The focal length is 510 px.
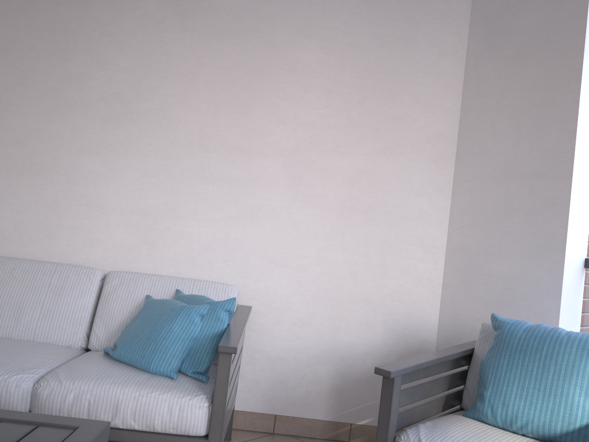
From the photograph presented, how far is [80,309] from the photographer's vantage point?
95.0 inches

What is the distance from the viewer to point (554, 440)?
1732 mm

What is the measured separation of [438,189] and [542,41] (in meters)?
0.88

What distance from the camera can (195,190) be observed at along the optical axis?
272cm

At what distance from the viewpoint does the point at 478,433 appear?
1.77 metres

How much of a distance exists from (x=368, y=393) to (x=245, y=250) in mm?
997

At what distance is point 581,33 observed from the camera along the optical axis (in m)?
2.40

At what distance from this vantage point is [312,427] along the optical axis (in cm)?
268

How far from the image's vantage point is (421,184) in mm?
2753

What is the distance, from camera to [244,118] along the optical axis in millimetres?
2746

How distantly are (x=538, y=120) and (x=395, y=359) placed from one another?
1403 millimetres

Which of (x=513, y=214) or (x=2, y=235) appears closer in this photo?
(x=513, y=214)

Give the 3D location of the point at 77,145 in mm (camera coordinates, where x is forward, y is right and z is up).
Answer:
(2718, -1154, 403)

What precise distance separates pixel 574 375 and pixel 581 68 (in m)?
1.44

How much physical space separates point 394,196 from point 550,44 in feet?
3.45

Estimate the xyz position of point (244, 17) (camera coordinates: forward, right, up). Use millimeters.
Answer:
(2774, -271, 1106)

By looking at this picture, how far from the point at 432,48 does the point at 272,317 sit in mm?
1700

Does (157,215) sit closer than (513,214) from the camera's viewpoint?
No

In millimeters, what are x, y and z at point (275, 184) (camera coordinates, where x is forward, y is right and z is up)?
(2733, -103, 196)

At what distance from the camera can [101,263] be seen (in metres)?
2.69
